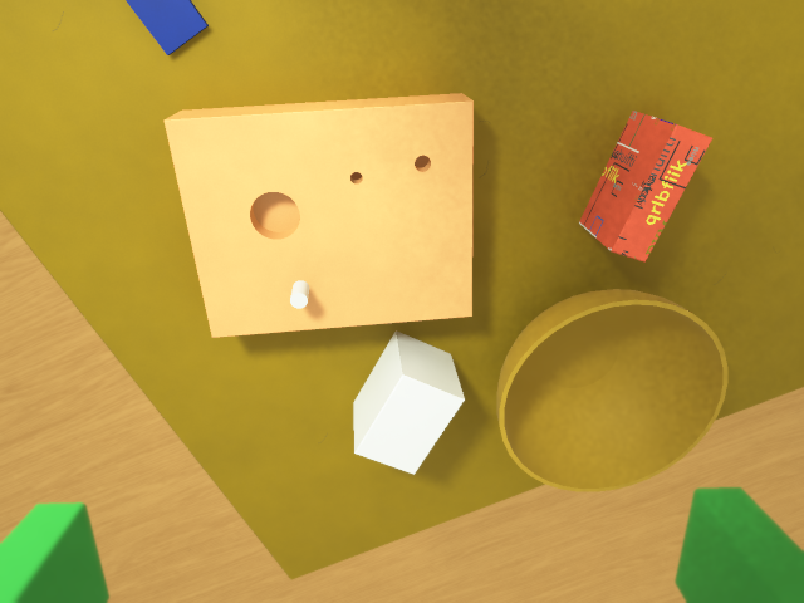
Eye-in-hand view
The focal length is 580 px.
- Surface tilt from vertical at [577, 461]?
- 18°
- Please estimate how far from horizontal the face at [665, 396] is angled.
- 61°
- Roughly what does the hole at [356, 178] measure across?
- 0.007m
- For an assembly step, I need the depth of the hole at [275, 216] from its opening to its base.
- 0.012m
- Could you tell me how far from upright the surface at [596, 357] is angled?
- 90°
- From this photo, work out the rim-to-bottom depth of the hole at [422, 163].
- 0.010m
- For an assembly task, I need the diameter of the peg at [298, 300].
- 0.010m
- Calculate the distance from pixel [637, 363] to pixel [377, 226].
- 0.218m
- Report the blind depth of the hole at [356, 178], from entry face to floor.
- 0.009m
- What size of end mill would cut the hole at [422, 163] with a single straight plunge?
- 0.009m
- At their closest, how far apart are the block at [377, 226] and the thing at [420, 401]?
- 0.024m
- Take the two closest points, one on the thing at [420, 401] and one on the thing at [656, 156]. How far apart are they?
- 0.122m
